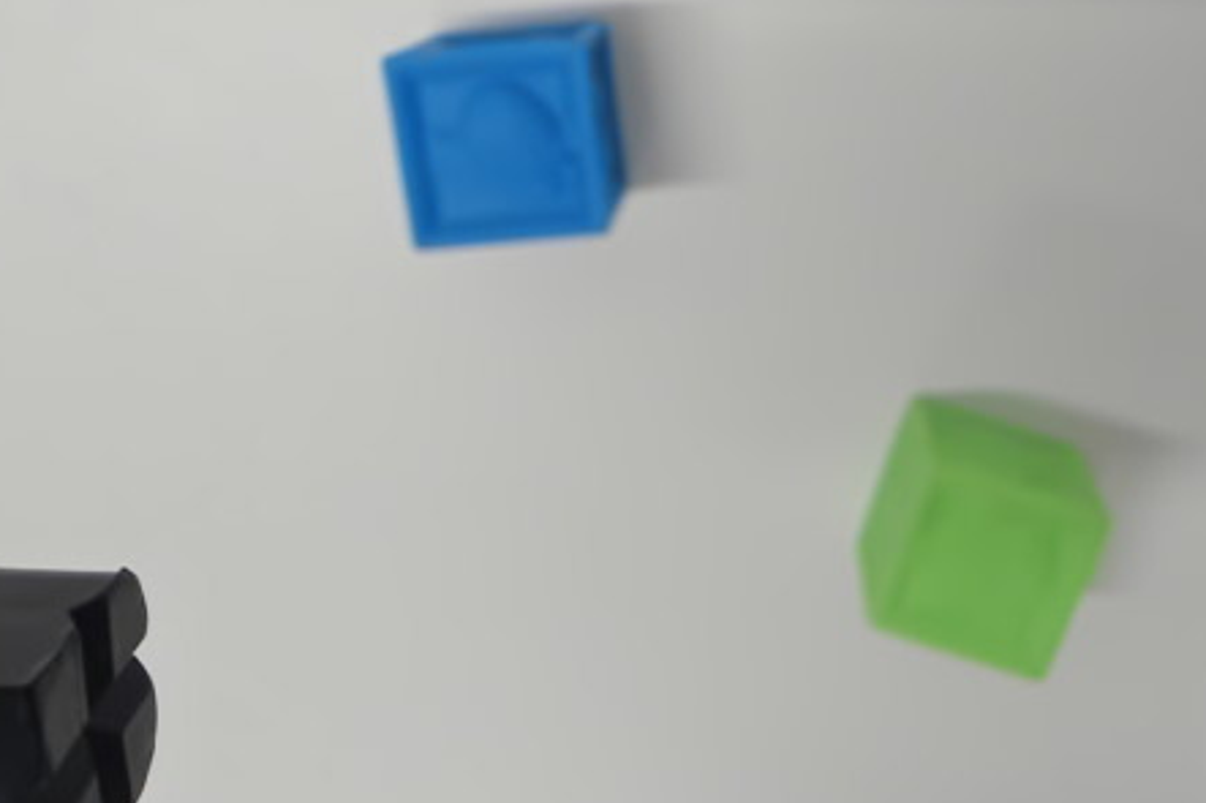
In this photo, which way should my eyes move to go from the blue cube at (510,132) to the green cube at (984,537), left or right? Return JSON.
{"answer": "right"}

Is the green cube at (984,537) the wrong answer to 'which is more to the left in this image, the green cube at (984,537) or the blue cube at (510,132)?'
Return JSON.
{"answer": "yes"}

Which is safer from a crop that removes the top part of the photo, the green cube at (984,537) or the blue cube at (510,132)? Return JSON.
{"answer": "the green cube"}

